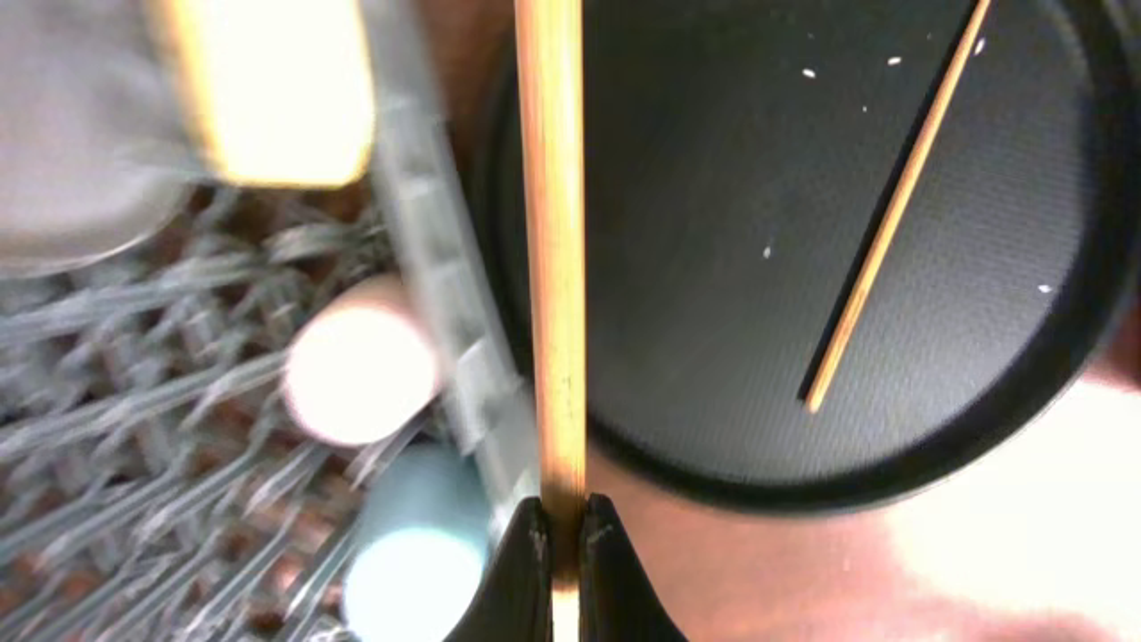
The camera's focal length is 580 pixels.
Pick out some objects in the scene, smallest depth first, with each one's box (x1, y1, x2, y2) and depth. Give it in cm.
- yellow sponge: [150, 0, 376, 187], 21.7 cm
- pink cup: [282, 275, 442, 446], 24.4 cm
- light blue cup: [342, 444, 490, 642], 25.7 cm
- black frying pan: [472, 0, 1141, 510], 32.6 cm

